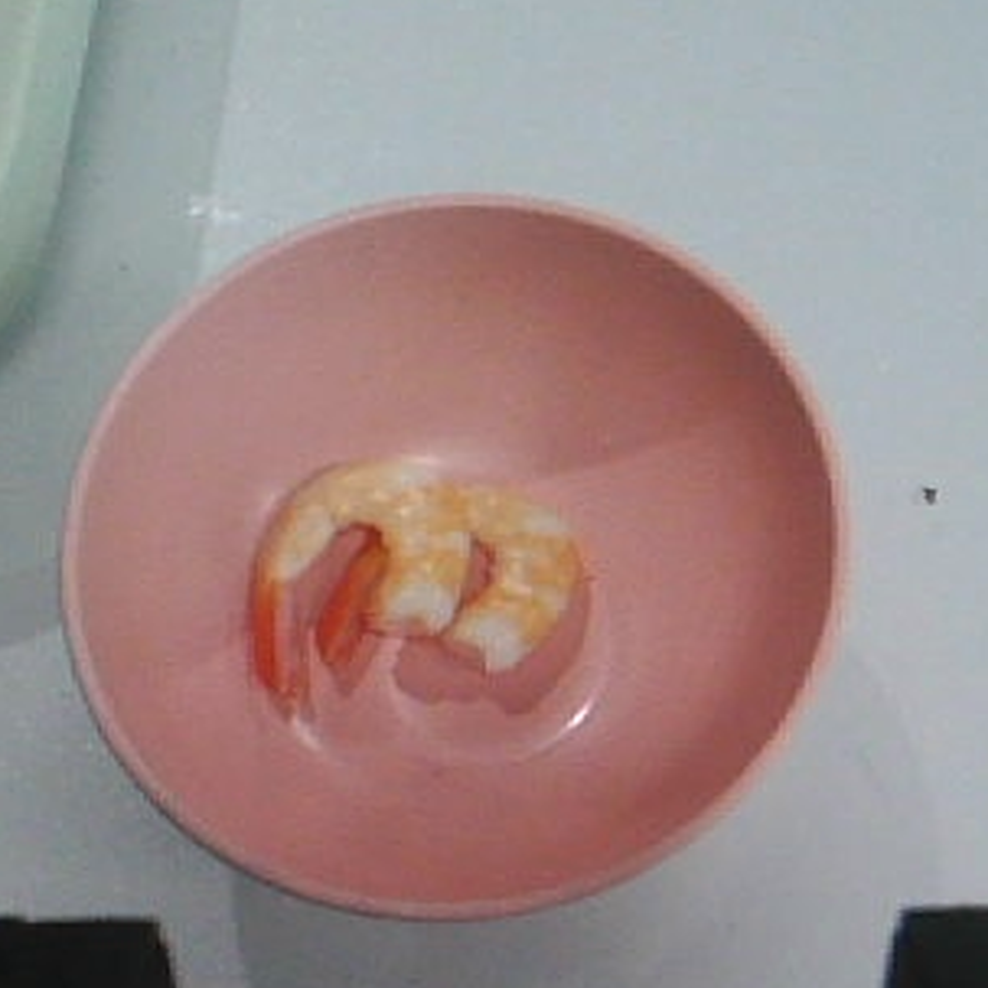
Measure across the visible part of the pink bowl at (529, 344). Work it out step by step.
Physical size ~ 13.3 cm
Edges: (66, 555), (846, 555)
Apparent size = 846 - 66 = 780 px
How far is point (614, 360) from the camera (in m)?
0.313
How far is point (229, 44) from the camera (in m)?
0.390
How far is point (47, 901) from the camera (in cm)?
31.6
